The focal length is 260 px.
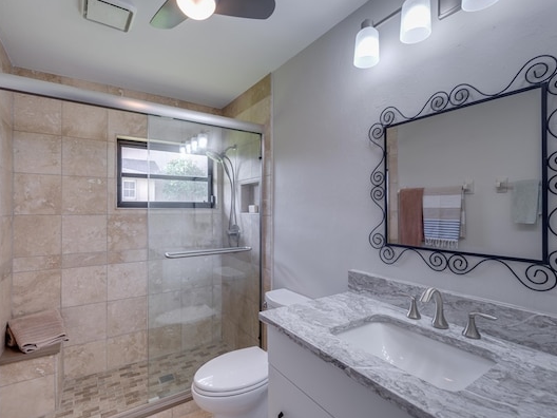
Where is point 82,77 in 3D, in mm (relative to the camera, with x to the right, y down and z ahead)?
(-1611, -1076, 2108)

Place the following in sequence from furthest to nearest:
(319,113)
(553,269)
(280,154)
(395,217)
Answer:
(280,154)
(319,113)
(395,217)
(553,269)

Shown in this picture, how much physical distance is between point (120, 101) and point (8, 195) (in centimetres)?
116

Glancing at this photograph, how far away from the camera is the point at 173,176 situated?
184 centimetres

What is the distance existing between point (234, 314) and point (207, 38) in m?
2.03

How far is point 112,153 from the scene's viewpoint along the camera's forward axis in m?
2.25

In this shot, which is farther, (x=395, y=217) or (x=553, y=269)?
(x=395, y=217)

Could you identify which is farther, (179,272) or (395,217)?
(179,272)

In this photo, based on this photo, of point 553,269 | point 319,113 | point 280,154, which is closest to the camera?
point 553,269

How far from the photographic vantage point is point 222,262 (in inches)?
84.0

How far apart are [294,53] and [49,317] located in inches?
104

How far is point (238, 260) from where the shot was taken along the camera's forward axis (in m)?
2.18

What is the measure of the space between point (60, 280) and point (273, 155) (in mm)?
1981

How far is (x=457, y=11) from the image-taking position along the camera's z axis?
1081 millimetres

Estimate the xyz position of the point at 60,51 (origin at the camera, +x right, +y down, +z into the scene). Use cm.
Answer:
(-149, -108, 175)

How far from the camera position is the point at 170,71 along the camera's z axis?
2.05 meters

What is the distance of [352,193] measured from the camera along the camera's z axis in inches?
58.0

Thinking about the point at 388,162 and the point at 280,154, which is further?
the point at 280,154

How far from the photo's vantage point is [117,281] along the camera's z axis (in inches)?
88.2

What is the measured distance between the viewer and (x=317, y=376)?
0.84 m

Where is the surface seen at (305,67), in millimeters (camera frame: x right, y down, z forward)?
(172, -939, 1793)

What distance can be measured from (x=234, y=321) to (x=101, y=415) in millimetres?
1062

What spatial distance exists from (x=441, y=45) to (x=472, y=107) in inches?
11.9
